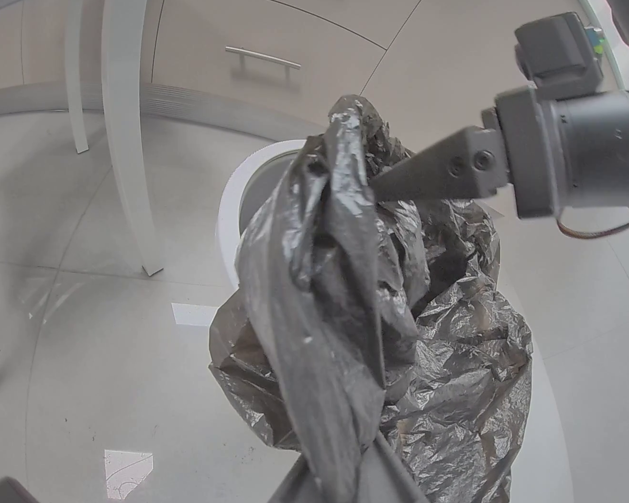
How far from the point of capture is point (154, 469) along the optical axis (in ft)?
0.628

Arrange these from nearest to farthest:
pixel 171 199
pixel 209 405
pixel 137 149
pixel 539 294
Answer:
pixel 137 149 → pixel 209 405 → pixel 171 199 → pixel 539 294

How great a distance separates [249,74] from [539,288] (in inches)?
43.46

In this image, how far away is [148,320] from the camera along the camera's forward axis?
0.985 ft

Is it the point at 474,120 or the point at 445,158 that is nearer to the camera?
the point at 445,158

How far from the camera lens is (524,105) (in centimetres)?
6.7

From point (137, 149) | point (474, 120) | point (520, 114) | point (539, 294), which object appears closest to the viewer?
point (520, 114)

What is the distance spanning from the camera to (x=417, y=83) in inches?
19.84

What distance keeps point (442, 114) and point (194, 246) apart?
2.128ft

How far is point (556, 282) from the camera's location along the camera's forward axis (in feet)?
2.055

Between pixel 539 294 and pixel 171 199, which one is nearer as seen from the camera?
pixel 171 199

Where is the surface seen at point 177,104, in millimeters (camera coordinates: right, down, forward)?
(-351, -380, 557)

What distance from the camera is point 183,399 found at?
0.257m

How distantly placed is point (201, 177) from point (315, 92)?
12.29 inches

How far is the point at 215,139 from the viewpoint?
593 mm

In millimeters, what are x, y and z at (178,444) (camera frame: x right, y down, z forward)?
(-170, 219, 221)

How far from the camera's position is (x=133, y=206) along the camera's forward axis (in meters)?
0.239

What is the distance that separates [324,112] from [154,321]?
55.5 cm

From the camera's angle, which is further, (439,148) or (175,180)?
(175,180)

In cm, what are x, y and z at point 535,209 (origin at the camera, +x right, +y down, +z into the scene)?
(8.3, -2.0, 7.3)

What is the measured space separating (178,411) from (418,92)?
2.492ft

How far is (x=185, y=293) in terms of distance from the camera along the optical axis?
0.345 metres

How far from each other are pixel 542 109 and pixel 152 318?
1.370 ft
